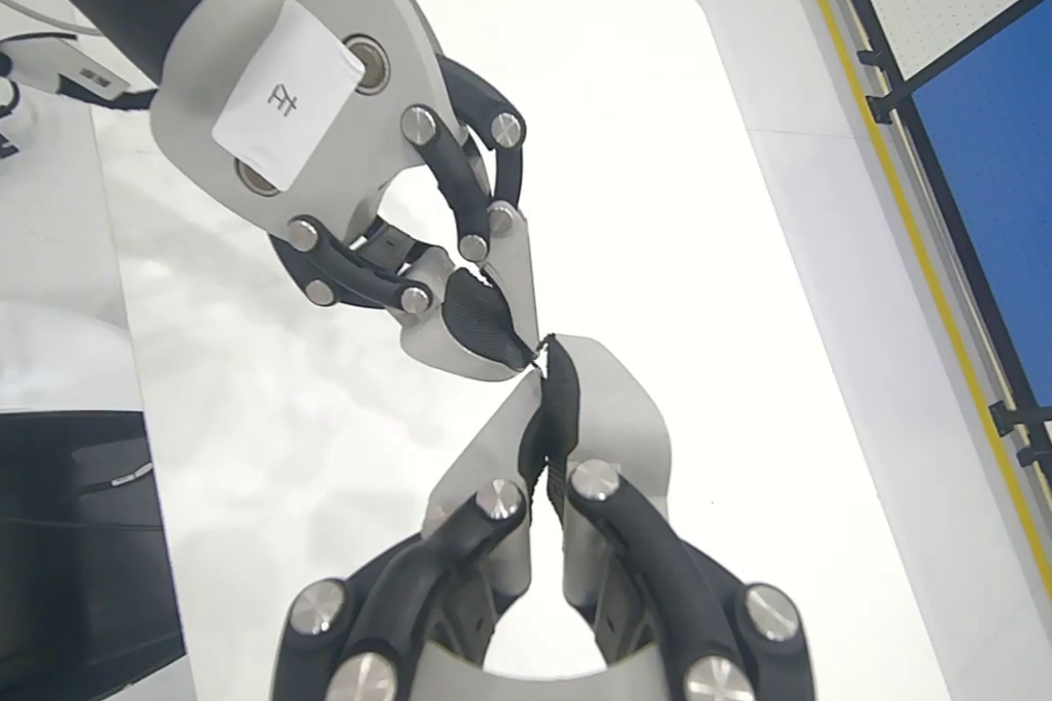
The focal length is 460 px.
Q: Compute the real length of the small white label seen at (x=278, y=99). Report lengths in cm.
A: 4.1
